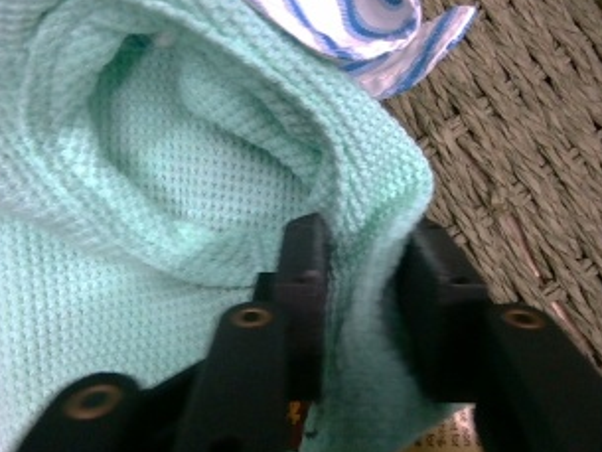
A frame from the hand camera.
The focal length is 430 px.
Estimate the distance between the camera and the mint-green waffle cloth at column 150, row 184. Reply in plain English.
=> It's 0.099 m away.
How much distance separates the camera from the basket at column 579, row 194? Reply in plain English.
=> Roughly 0.119 m from the viewpoint.
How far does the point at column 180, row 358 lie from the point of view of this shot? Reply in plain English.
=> 0.096 m or so.
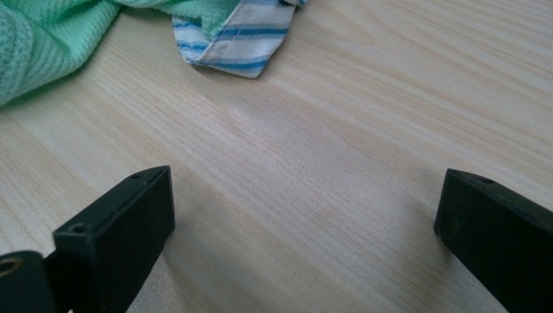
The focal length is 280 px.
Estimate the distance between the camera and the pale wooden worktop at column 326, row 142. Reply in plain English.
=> It's 0.114 m away.
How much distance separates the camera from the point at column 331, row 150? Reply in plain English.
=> Roughly 0.113 m from the viewpoint.
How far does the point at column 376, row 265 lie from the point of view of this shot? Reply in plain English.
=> 0.093 m or so.
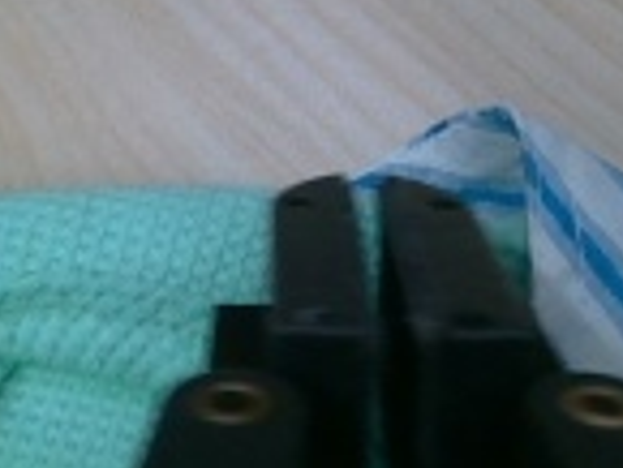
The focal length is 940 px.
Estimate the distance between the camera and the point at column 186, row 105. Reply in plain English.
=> It's 0.139 m away.
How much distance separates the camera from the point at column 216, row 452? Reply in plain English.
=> Roughly 0.066 m from the viewpoint.
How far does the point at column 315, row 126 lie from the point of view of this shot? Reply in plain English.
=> 0.136 m or so.
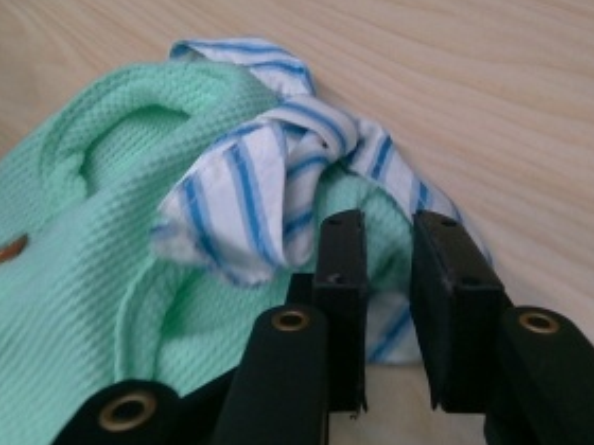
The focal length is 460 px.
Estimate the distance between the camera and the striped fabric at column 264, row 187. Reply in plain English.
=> It's 0.099 m away.
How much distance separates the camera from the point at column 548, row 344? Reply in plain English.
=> Roughly 0.062 m from the viewpoint.
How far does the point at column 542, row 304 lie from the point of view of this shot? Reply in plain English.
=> 0.122 m or so.
